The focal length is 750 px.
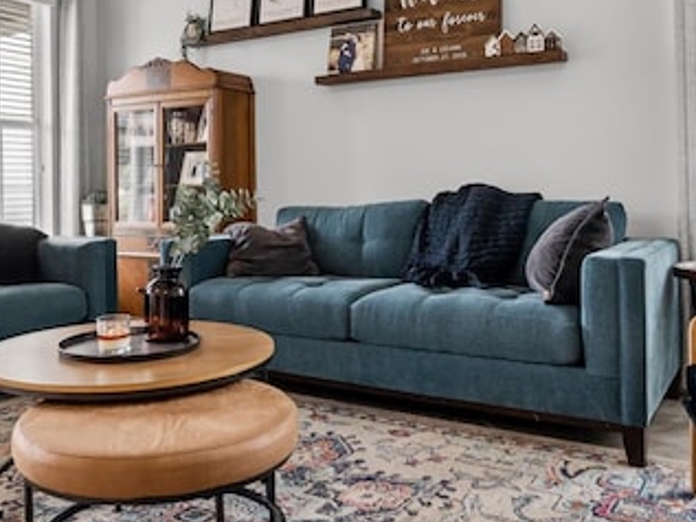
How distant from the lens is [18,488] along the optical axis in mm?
2306

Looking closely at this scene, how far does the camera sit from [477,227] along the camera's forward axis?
3428mm

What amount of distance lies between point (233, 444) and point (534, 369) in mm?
1477

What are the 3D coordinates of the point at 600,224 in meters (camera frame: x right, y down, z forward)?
(0.95, -0.14, 2.89)

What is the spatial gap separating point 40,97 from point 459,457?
12.7ft

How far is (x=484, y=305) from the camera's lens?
9.35 feet

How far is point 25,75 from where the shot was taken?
484cm

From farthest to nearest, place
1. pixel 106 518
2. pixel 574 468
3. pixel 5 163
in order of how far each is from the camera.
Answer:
pixel 5 163 > pixel 574 468 > pixel 106 518

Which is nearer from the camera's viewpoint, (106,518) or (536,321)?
(106,518)

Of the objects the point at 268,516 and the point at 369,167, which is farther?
the point at 369,167

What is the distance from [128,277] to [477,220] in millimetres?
2192

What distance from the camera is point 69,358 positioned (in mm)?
2007

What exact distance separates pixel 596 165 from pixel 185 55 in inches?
107

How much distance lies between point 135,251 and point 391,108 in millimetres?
1804

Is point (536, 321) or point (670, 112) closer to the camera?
point (536, 321)

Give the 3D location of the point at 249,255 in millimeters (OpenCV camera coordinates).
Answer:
(-500, -32, 3728)

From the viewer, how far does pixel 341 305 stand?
10.3ft

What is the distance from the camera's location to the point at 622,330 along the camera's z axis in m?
2.56

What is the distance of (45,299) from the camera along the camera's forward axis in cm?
341

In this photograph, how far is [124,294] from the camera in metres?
4.48

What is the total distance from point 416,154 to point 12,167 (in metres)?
2.68

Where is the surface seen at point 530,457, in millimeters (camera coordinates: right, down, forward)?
(609, 657, 2611)

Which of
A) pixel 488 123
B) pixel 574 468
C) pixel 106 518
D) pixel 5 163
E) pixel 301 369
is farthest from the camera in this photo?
pixel 5 163
